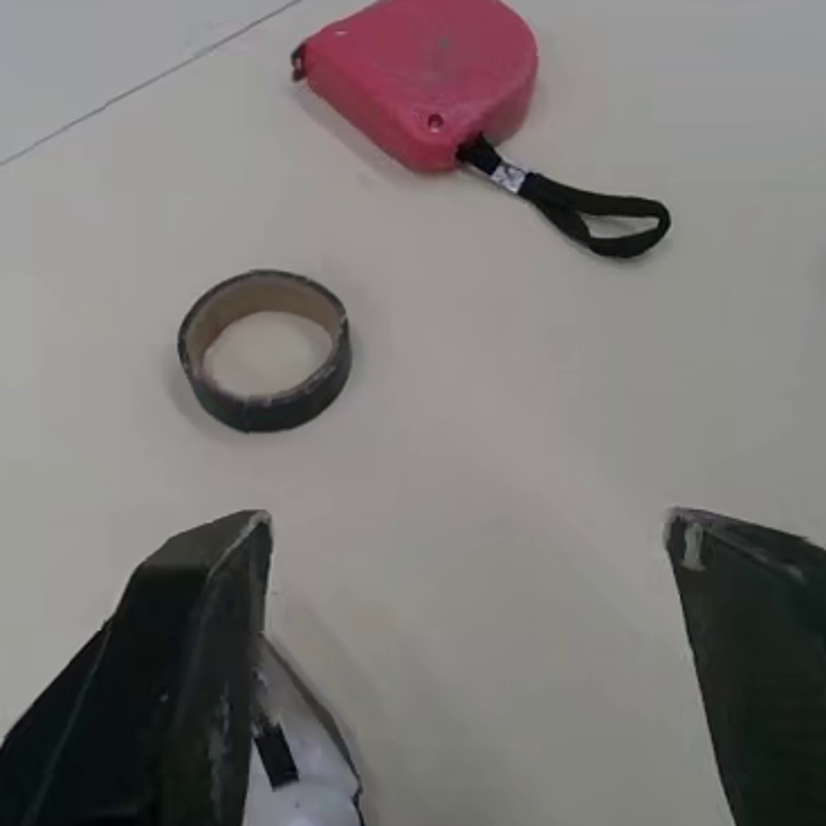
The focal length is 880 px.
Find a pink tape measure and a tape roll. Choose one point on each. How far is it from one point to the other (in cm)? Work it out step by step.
Pink tape measure: at (429, 68), depth ≈ 25.2 cm
Tape roll: at (254, 292), depth ≈ 23.5 cm
Gap across the image ≈ 8.3 cm
Depth gap = 25.2 - 23.5 = 1.7 cm
Total distance = √(gap across the image² + depth gap²) = √(8.3² + 1.7²) = 8.5 cm
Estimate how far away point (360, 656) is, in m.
0.196
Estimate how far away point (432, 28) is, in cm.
26.0
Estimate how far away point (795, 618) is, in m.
0.073
